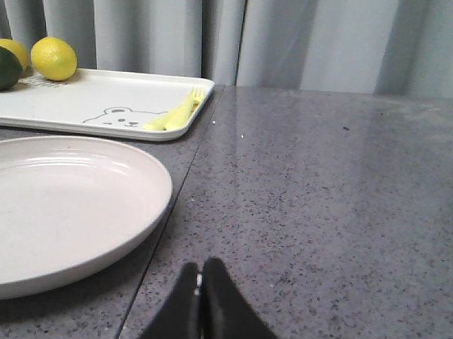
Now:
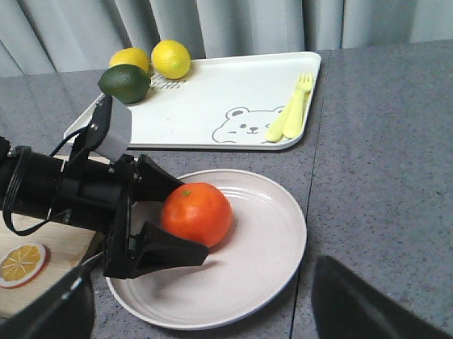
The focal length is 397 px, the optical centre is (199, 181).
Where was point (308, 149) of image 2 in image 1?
[191, 145]
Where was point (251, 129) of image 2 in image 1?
[130, 123]
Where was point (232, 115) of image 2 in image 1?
[111, 112]
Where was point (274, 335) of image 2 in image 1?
[101, 318]
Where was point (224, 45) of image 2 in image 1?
[118, 62]
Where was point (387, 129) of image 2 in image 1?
[273, 138]
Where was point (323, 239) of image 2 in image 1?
[193, 218]
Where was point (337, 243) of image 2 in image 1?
[209, 222]
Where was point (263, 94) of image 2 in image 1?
[151, 101]
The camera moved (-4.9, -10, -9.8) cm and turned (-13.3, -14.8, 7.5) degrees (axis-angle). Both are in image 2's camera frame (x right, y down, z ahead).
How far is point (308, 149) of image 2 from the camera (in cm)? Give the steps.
Match in image 1: (191, 145)
Lens distortion: small
Corrected for the turn = (191, 145) rotated by (13.3, 14.8, -7.5) degrees = (286, 40)
Shift in y = 40 − 149 = -109 px
Pixels from centre = 40 − 181 = -141 px
Depth = (focal length × move down − pixels from centre × move ahead) / shift = (397 × (-10) − (-141) × (-9.8)) / (-109) = (-3970 − 1381.8) / (-109) = -5351.8 / (-109) = 49.1 cm
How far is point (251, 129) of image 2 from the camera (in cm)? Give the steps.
Match in image 1: (130, 123)
Lens distortion: small
Corrected for the turn = (130, 123) rotated by (13.3, 14.8, -7.5) degrees = (219, 28)
Shift in y = 28 − 129 = -101 px
Pixels from centre = 28 − 181 = -153 px
Depth = (focal length × move down − pixels from centre × move ahead) / shift = (397 × (-10) − (-153) × (-9.8)) / (-101) = (-3970 − 1499.4) / (-101) = -5469.4 / (-101) = 54.2 cm
